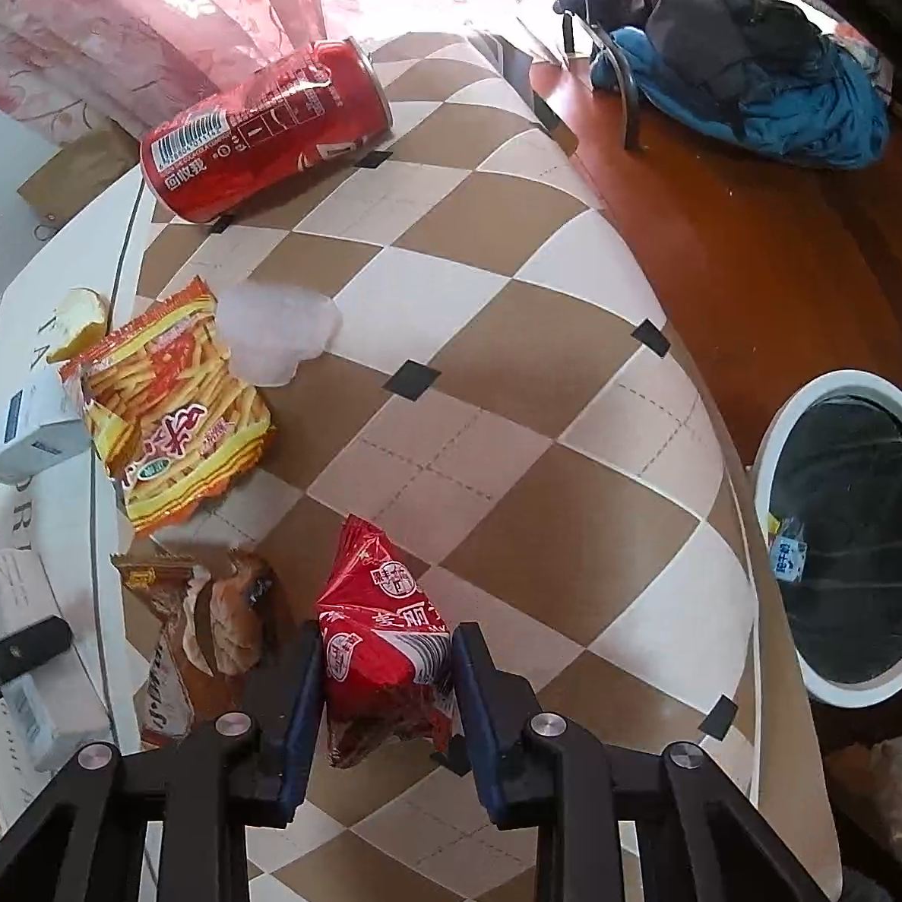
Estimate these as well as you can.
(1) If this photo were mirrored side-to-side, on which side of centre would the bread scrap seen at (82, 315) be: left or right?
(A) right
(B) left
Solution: A
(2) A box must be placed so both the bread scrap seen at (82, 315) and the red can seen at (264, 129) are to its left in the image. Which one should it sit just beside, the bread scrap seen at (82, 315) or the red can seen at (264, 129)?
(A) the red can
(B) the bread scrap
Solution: A
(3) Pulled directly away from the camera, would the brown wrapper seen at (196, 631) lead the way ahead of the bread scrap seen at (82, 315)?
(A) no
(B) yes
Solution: A
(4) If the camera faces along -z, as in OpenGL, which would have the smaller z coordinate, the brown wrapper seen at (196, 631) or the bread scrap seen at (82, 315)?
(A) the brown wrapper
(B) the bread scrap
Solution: B
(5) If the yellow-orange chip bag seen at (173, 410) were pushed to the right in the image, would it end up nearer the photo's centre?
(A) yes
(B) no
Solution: A
